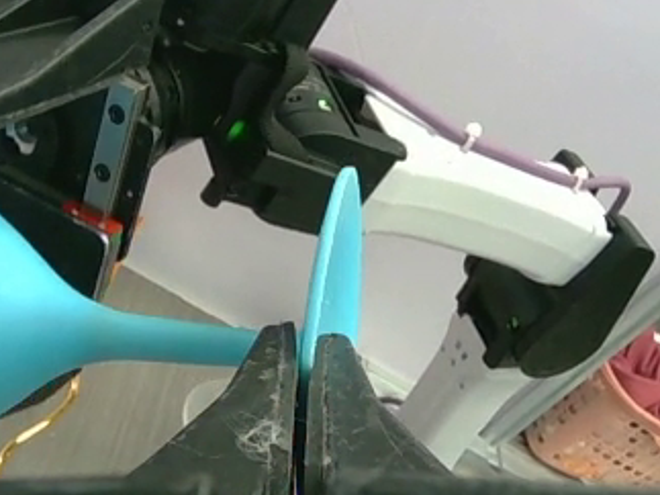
the depth at the spot at (389, 174)? Answer in meters. Use a full sentence.
The spot at (389, 174) lies at roughly 0.377 meters from the camera.

What's the extra depth of the spot at (158, 395) beyond the spot at (125, 95)? Answer in meters. Use a full sentence.
The spot at (158, 395) sits deeper in the scene than the spot at (125, 95), by 0.556 meters.

Is the spot at (483, 442) nearer to the point the photo was taken from than the spot at (270, 207)?
nope

I need to know which is nearer the camera, the spot at (564, 342) or the spot at (160, 238). Use a full sentence.
Of the spot at (564, 342) and the spot at (160, 238), nearest the camera position is the spot at (564, 342).

What distance separates the spot at (270, 207) from the spot at (389, 174)? Answer in meters. Use a full sentence.
The spot at (270, 207) and the spot at (389, 174) are 0.063 meters apart.

